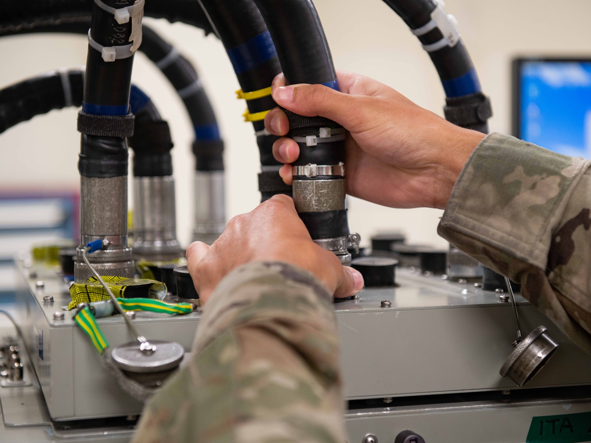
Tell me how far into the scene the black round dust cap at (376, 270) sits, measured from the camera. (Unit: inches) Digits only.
26.3
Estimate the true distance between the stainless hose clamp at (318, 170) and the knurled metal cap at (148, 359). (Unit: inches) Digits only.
7.3
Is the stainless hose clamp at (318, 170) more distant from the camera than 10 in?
Yes
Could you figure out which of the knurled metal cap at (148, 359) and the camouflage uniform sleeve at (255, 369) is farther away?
knurled metal cap
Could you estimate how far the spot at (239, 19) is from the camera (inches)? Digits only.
24.7
